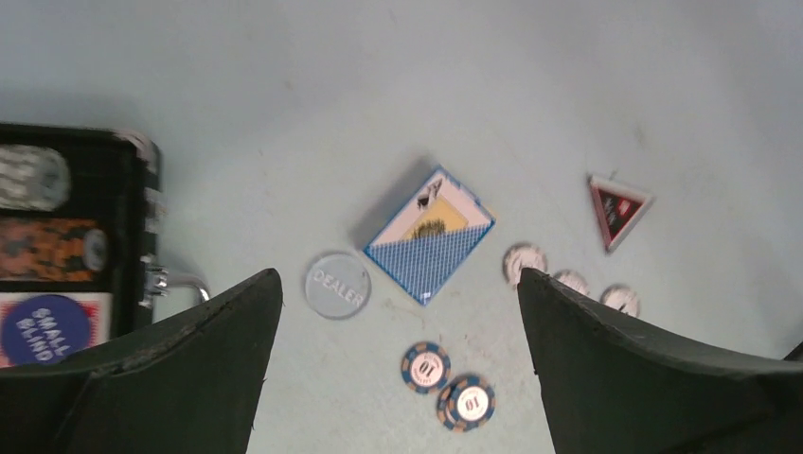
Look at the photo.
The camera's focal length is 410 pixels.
Looking at the image, is the blue button situated on the gripper's left or right?
=> Hmm, left.
How much more must the gripper move forward for its fingers to be level with the blue button? (in centimetres)
=> Close to 2.8 cm.
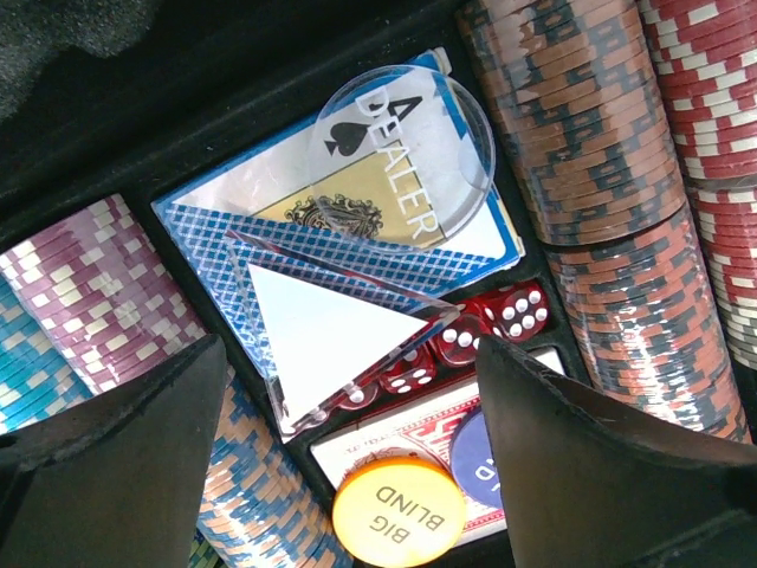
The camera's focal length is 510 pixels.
Looking at the image, is the orange BIG BLIND button situated on the gripper's left or right?
=> Hmm, right.
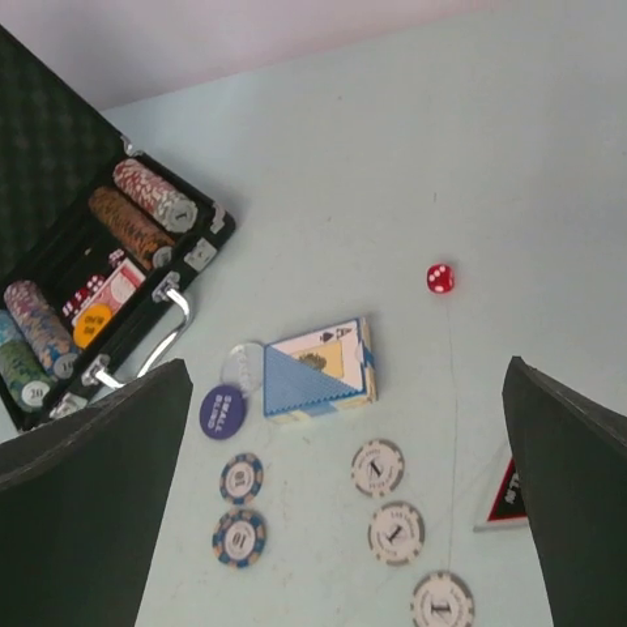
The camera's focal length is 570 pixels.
Looking at the image, is the red die at (439, 274) situated on the gripper's left or right?
=> Hmm, right.
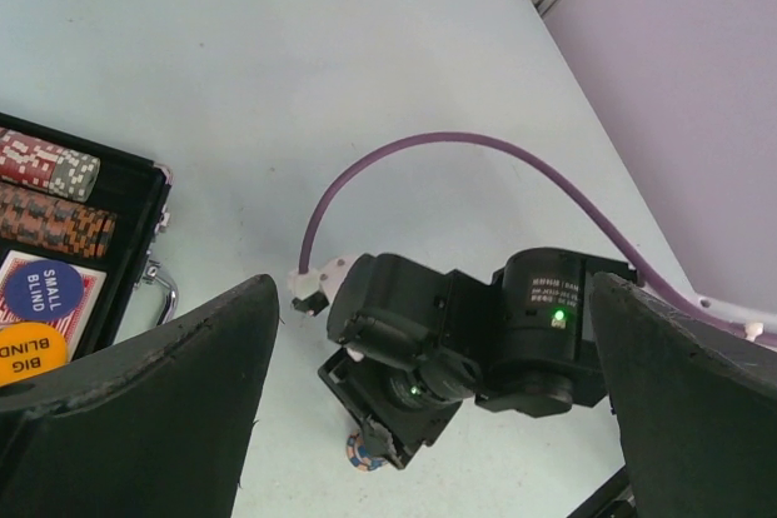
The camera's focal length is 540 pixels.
Looking at the image, is the grey-and-white striped poker chip situated on the gripper's left or right?
=> Hmm, left.
